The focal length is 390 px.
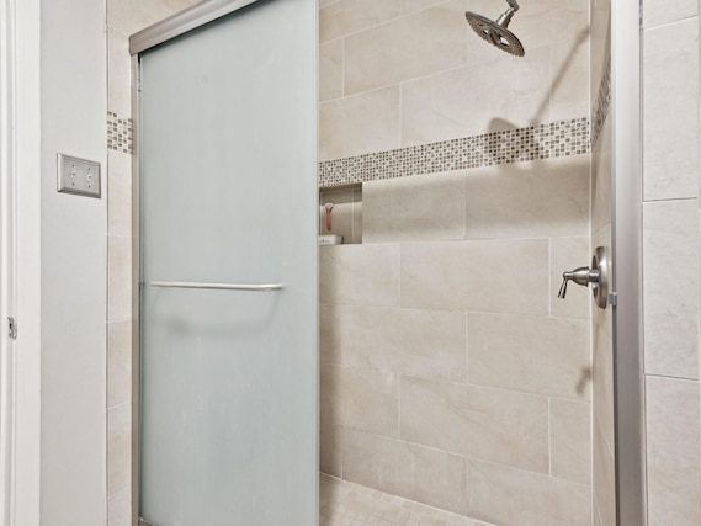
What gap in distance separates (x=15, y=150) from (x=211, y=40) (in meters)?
0.57

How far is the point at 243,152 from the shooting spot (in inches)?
41.5

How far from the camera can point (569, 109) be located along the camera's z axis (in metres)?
1.24

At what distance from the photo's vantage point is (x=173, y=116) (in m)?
1.17

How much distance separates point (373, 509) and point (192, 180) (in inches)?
52.4

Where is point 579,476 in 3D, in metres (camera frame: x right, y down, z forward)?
(0.72, 0.67, 1.22)

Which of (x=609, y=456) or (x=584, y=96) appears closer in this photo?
(x=609, y=456)

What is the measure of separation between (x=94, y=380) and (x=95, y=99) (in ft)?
2.67

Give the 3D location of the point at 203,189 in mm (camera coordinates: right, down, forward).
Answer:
(-419, -212, 1121)

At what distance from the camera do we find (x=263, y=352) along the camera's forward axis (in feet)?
3.39

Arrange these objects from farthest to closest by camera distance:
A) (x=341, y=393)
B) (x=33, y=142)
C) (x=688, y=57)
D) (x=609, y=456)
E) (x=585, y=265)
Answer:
1. (x=341, y=393)
2. (x=585, y=265)
3. (x=33, y=142)
4. (x=609, y=456)
5. (x=688, y=57)

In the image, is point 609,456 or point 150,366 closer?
point 609,456

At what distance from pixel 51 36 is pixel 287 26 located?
64cm

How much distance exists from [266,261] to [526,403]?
97 centimetres

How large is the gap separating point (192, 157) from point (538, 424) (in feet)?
4.50

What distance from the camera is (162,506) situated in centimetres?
121

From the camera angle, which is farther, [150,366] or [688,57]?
[150,366]

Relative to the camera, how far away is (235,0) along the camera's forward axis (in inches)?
39.4

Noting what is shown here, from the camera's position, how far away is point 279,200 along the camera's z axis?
1.00 meters

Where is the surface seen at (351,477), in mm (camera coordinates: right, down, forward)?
(6, 907, 1656)

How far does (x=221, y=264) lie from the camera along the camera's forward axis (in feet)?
3.59

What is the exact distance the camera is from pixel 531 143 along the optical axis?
130 centimetres

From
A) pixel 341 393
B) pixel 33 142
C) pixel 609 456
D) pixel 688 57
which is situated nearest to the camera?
pixel 688 57
